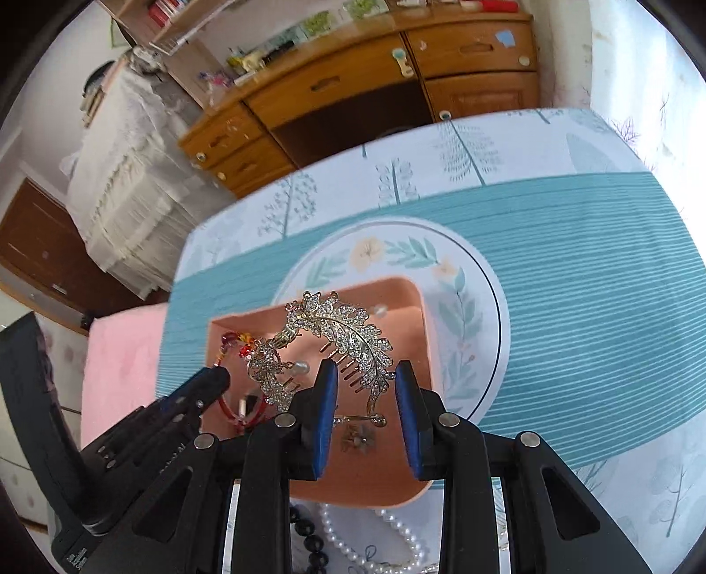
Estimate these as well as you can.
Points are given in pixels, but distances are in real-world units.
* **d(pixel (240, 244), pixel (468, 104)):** 71.5 cm
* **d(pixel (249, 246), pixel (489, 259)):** 26.6 cm
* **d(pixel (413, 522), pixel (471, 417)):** 8.3 cm
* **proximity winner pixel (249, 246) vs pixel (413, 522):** pixel (413, 522)
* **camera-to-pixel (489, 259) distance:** 18.3 cm
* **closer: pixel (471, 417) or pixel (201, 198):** pixel (471, 417)
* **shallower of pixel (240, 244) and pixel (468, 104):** pixel (240, 244)
